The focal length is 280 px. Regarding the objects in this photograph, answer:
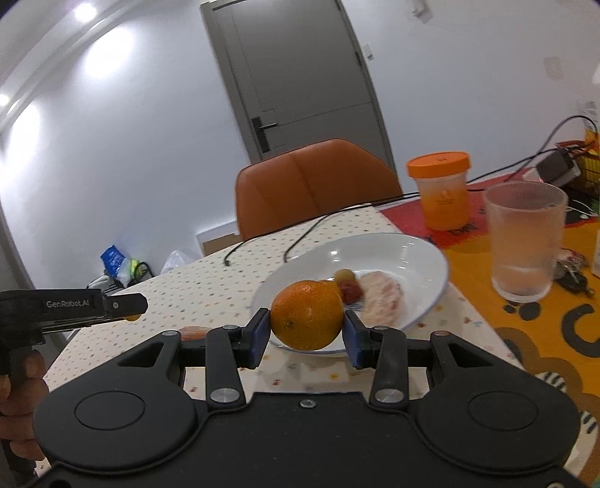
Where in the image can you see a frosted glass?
(525, 240)

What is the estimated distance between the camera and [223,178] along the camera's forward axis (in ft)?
5.57

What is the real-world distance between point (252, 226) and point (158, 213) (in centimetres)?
140.8

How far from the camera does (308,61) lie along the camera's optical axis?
1471 mm

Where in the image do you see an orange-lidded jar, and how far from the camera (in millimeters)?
(443,195), 369 millimeters

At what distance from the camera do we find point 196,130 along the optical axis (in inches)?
61.79

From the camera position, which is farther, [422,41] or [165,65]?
[165,65]

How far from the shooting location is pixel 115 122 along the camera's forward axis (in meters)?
1.47

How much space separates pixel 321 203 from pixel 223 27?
59.78 inches

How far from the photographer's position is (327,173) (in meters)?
0.78

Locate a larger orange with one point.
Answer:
(306, 314)

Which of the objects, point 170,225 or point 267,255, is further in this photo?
point 170,225

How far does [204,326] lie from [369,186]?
1.959 feet

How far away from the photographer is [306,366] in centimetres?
23.9

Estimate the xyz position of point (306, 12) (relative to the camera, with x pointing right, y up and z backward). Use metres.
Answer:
(-0.012, 1.518, -1.338)

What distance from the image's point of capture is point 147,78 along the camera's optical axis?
1.39 metres

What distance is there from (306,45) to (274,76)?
29.6 cm

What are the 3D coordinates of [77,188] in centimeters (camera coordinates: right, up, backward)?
(-179.1, 46.3, -158.7)

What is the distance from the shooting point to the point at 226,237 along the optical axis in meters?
1.78
